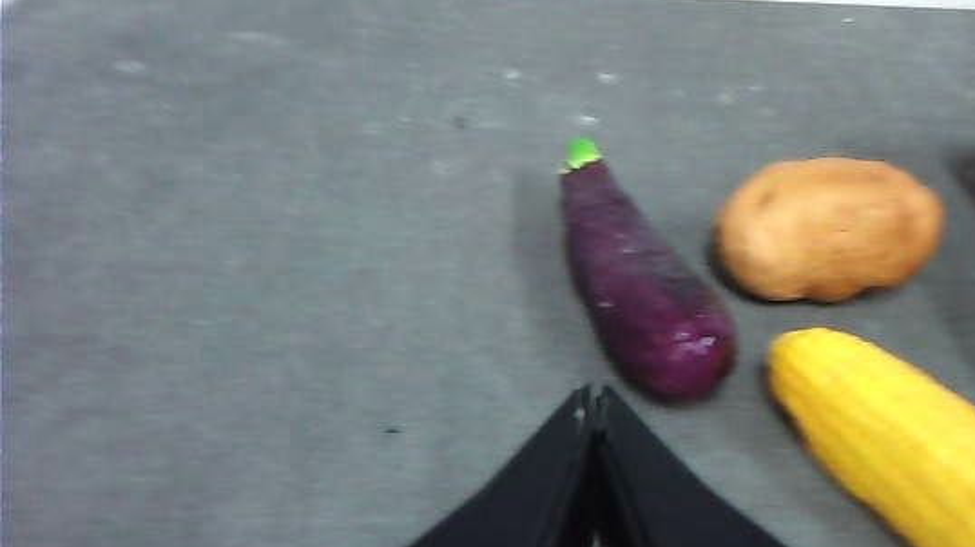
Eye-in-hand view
**Question:** If someone meant to list the eggplant and the potato from left to right but mistakenly went right to left, which would they name first, the potato or the eggplant?
**Answer:** the potato

**Question:** A crop window is centered on the eggplant. To re-center it on the potato, which way should it slide, left or right?
**Answer:** right

